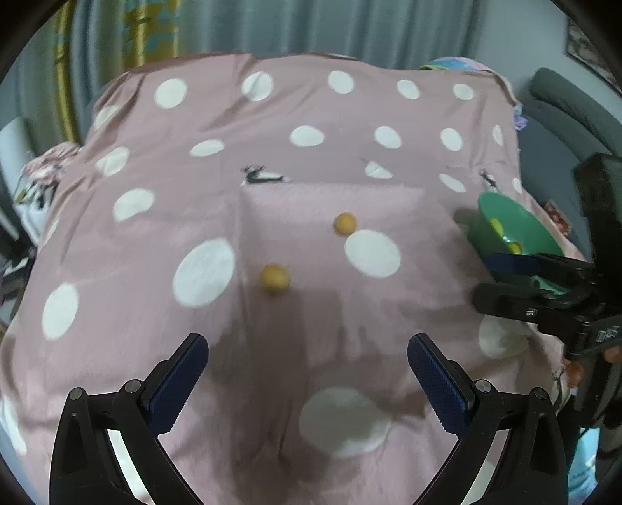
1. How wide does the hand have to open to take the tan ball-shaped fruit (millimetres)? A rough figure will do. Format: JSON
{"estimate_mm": 27}
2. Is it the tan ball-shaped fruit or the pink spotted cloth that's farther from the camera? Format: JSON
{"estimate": "pink spotted cloth"}
